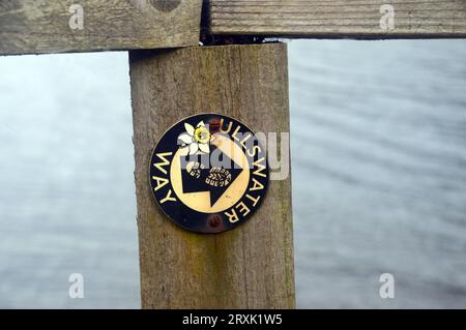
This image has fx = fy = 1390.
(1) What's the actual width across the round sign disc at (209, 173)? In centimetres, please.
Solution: about 7.5cm
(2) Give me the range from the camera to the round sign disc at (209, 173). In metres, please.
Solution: about 0.876m
